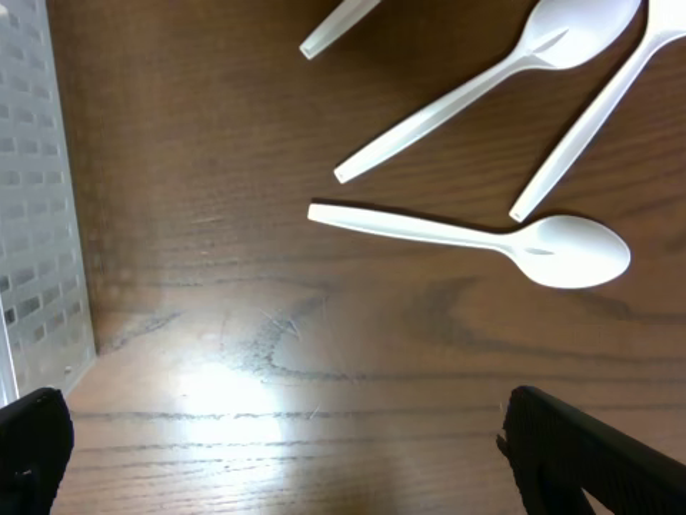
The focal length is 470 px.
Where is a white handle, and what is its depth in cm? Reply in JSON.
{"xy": [366, 221], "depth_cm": 24.0}
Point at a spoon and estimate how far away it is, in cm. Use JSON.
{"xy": [570, 255], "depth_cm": 23.6}
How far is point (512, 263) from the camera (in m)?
0.242
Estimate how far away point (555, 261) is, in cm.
23.7
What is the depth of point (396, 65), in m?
0.227
